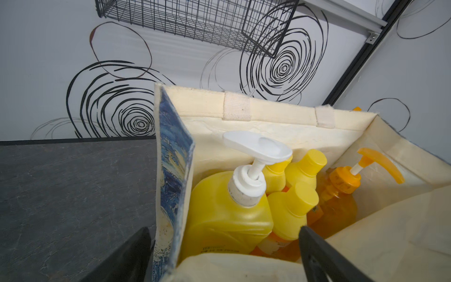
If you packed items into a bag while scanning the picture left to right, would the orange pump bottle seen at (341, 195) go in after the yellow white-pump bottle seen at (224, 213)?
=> yes
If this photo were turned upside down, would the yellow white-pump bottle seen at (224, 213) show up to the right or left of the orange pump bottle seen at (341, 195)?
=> right
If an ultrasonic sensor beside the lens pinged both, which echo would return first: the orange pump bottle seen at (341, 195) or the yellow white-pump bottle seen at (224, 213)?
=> the yellow white-pump bottle
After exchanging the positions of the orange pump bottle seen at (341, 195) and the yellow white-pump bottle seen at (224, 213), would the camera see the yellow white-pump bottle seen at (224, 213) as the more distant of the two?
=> yes
